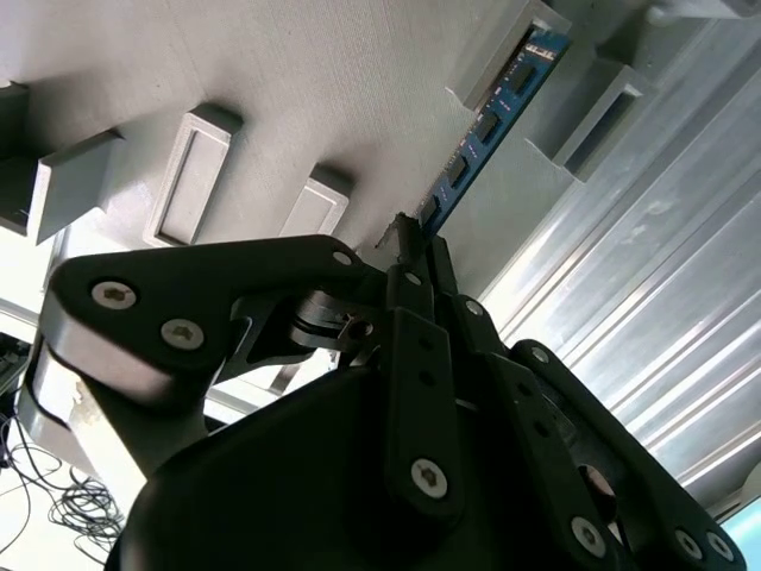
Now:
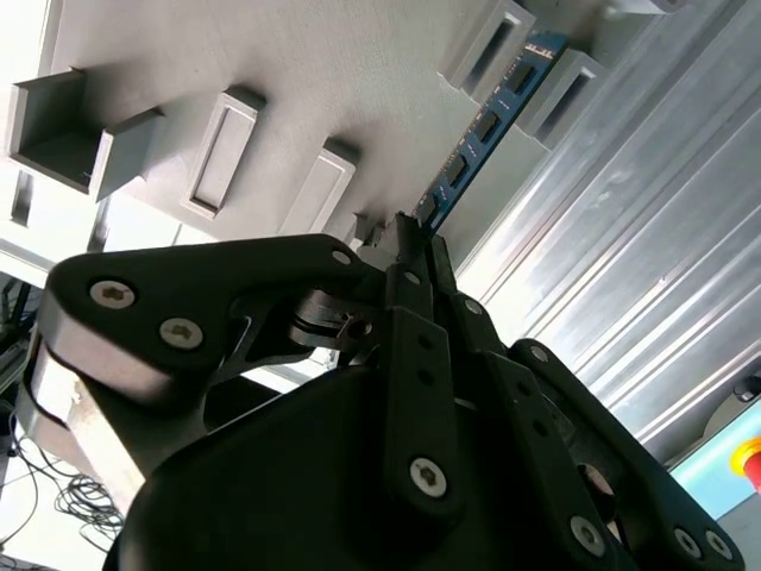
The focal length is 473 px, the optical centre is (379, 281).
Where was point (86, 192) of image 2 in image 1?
[23, 232]
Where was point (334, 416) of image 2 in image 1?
on the gripper
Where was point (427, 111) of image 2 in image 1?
[434, 133]
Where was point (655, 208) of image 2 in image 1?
[698, 243]
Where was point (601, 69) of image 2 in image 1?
[646, 85]
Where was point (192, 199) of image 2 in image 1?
[157, 235]
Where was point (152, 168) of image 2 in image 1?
[112, 198]
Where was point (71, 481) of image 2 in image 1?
[65, 492]
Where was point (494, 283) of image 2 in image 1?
[509, 321]
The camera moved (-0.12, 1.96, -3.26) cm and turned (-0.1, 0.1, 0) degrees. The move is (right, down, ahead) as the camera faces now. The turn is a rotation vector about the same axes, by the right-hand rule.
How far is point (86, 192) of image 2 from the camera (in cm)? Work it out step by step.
Match in image 1: (23, 232)
Lens distortion: small
Without the rotation = (23, 232) rotated by (0.1, -0.1, 0) degrees = (22, 231)
Shift in x = 22 - 86 = -64 px
Pixels from centre = 22 - 379 = -357 px
Depth = (focal length · move right - pixels from centre · move ahead) / shift = (473 · (-0.12) - (-357) · (-3.26)) / (-64) = (-56.76 - 1163.82) / (-64) = -1220.58 / (-64) = 19.1 cm
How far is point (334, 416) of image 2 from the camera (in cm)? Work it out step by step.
Match in image 1: it moves with the camera, so can't triangulate
Depth ≈ 7.7 cm
